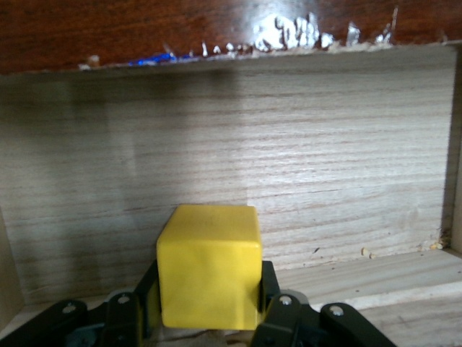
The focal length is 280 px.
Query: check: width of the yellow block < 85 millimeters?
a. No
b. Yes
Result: b
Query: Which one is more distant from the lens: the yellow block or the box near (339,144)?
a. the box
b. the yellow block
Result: a
